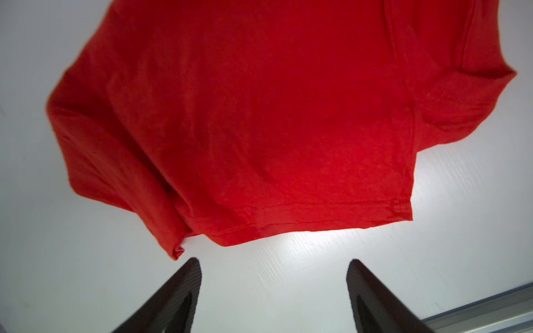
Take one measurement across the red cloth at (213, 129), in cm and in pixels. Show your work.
Real size ≈ 43.5 cm
Opposite edges: (53, 129), (474, 129)
Size in the image = 474 − 53 = 421 px
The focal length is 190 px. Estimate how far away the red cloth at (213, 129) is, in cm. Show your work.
Distance = focal length × real size / size in the image = 190 × 43.5 / 421 = 19.6 cm
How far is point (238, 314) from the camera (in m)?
0.249
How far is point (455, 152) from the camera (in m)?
0.179
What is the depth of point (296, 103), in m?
0.187
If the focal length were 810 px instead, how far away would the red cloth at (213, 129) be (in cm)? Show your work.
Distance = focal length × real size / size in the image = 810 × 43.5 / 421 = 83.7 cm
